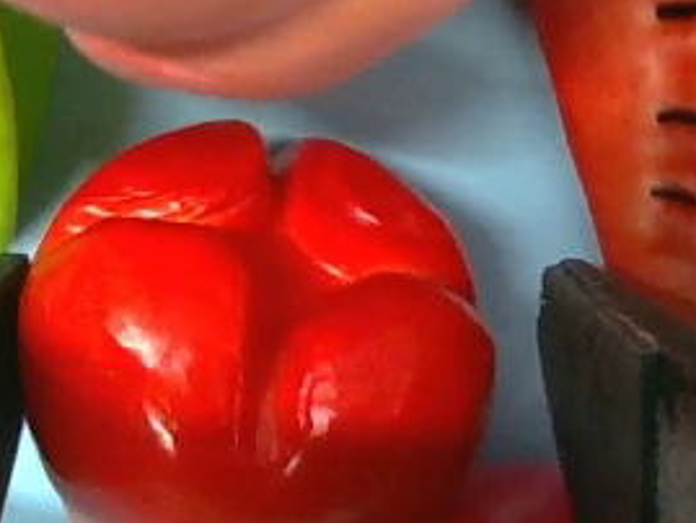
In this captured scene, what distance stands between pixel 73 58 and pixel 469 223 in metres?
0.067

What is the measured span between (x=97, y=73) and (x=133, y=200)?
42 mm

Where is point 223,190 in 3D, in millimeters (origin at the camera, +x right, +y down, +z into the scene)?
(-15, -9, 120)

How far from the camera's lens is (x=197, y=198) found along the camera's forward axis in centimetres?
11.9

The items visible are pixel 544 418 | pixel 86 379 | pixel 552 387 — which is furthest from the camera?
pixel 544 418

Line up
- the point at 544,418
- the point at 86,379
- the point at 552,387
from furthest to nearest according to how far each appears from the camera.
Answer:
the point at 544,418
the point at 552,387
the point at 86,379

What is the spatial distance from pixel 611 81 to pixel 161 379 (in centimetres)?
6.4

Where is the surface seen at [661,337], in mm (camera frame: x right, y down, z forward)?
(33, 8, 110)

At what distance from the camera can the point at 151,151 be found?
4.90 inches

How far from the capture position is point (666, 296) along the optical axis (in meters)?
0.134

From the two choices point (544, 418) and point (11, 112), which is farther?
point (544, 418)

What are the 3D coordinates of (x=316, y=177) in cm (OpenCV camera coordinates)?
(-0.4, -1.0, 12.4)

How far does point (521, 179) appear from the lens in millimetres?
159

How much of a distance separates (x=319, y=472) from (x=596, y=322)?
4.0 centimetres

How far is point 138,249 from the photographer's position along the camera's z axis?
0.114 m

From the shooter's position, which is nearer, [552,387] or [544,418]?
[552,387]

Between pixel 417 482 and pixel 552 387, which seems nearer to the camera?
pixel 417 482

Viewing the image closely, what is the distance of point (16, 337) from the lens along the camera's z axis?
0.402 ft

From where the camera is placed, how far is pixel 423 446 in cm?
11.4

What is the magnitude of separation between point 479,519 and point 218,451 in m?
0.042

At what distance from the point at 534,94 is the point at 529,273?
0.030m

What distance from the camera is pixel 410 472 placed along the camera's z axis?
11.4 centimetres

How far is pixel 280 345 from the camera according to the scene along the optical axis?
0.111m
